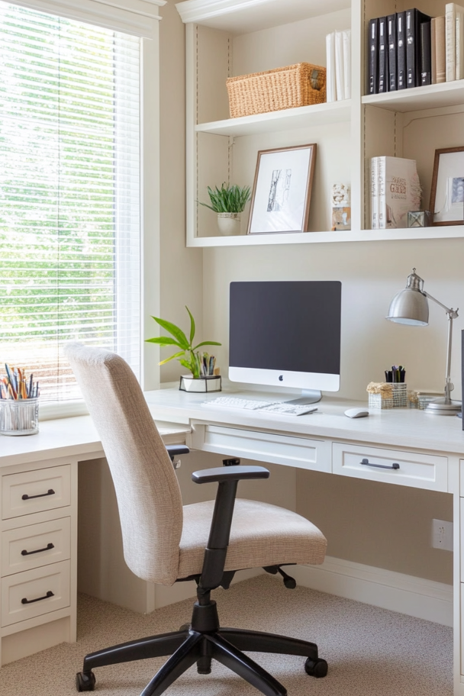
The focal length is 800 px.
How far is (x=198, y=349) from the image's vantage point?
3.66 m

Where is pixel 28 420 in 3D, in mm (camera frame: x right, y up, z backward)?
(-709, -250, -2819)

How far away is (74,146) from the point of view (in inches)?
124

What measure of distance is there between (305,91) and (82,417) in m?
1.53

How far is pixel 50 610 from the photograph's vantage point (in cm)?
268

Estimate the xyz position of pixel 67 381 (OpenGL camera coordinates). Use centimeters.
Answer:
(-65, -13, -319)

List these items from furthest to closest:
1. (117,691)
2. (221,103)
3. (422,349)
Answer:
(221,103) > (422,349) > (117,691)

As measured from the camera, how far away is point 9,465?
251cm

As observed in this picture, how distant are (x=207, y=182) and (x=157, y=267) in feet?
1.46

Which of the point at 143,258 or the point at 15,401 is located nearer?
the point at 15,401

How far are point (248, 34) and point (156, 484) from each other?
2.22 m

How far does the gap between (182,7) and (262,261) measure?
114 centimetres

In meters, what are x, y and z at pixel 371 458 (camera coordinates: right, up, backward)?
(0.42, -0.33, -2.42)

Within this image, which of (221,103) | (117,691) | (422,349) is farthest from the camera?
(221,103)

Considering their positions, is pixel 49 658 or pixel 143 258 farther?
pixel 143 258

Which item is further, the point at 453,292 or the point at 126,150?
the point at 126,150

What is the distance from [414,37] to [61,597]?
2195mm

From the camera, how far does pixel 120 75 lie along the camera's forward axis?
3.27 meters

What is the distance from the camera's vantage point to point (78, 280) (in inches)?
126

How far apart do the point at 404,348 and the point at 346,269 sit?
400 millimetres

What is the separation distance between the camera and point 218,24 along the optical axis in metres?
3.37

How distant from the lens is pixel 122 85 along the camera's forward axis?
3277 mm

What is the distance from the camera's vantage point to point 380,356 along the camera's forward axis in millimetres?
3019
